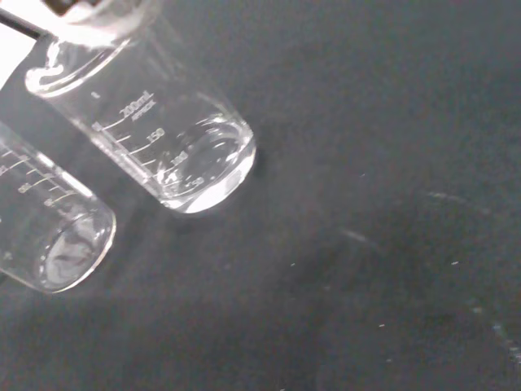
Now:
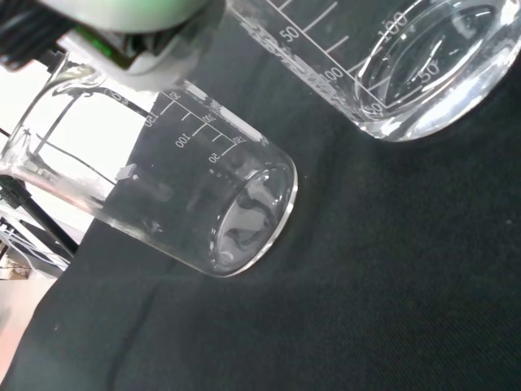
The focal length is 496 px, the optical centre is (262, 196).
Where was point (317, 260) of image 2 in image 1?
[125, 282]
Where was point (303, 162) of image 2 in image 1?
[121, 213]
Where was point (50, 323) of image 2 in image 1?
out of view
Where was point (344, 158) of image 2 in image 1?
[149, 215]
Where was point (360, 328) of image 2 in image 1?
[147, 323]
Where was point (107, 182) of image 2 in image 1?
out of view
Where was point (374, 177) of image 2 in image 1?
[166, 232]
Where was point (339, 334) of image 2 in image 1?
[135, 327]
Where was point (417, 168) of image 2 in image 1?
[190, 230]
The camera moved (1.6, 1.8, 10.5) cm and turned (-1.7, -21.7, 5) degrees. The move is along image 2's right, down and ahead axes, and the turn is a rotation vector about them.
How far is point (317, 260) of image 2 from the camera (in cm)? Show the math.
Match in image 1: (125, 282)
Lens distortion: small
Corrected for the turn = (125, 282) rotated by (1.7, 21.7, -5) degrees = (323, 268)
Disparity in y = 268 - 260 = 8 px, too small to triangulate
Depth ~ 16.6 cm
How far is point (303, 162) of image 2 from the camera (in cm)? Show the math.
Match in image 1: (121, 213)
Lens distortion: small
Corrected for the turn = (121, 213) rotated by (1.7, 21.7, -5) degrees = (314, 202)
Disparity in y = 202 - 162 = 40 px
Pixels from centre = 202 - 196 = 6 px
Depth = (focal length * move down - pixels from centre * move ahead) / disparity = (496 * 1.8 - 6 * 10.5) / 40 = (892.8 - 63) / 40 = 829.8 / 40 = 20.7 cm
